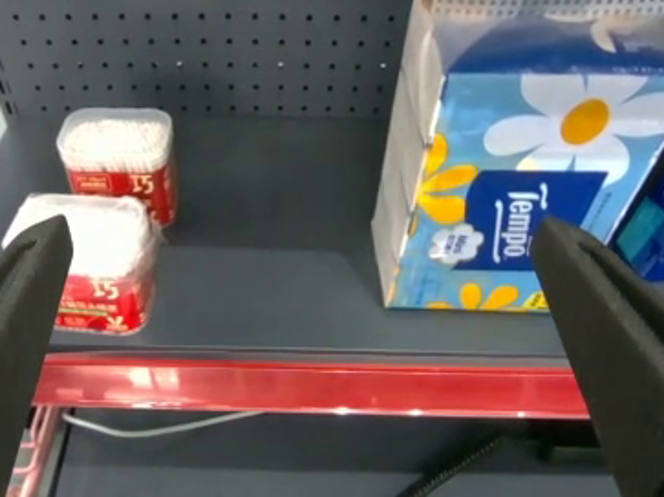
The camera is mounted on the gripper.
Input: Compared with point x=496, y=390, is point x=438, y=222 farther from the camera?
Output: No
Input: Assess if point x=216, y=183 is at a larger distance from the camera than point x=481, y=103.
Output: Yes
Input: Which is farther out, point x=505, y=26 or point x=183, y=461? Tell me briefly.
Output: Point x=183, y=461 is farther.
